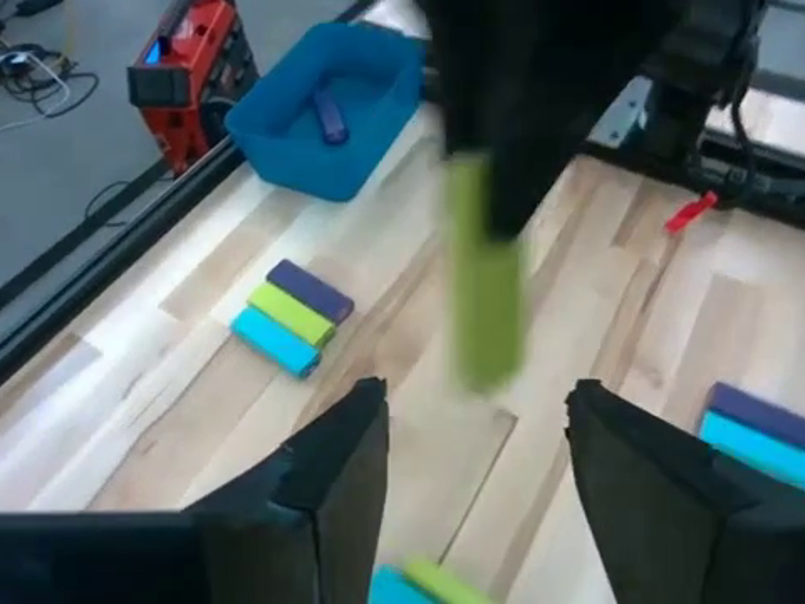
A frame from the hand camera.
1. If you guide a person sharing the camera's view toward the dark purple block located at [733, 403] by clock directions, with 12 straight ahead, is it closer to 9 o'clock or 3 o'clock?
3 o'clock
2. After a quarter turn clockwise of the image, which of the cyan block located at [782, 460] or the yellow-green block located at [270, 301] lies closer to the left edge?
The cyan block
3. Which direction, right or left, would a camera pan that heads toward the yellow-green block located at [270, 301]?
Left
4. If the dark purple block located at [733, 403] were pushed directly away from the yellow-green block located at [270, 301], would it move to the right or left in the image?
Right
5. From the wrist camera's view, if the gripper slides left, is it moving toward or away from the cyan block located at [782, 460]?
Away from
